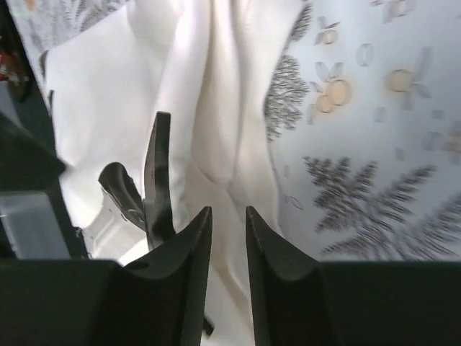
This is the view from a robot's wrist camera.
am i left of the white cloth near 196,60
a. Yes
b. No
b.
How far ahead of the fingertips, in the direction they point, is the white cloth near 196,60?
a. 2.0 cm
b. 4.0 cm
b.
